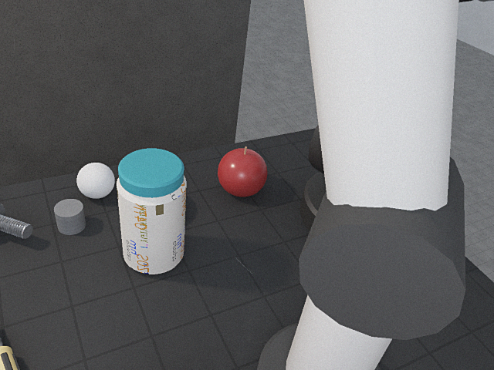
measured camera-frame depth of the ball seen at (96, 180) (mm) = 507
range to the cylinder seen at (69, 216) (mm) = 470
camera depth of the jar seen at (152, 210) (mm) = 394
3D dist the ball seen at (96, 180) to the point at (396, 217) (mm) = 389
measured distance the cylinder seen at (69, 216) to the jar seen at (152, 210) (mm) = 129
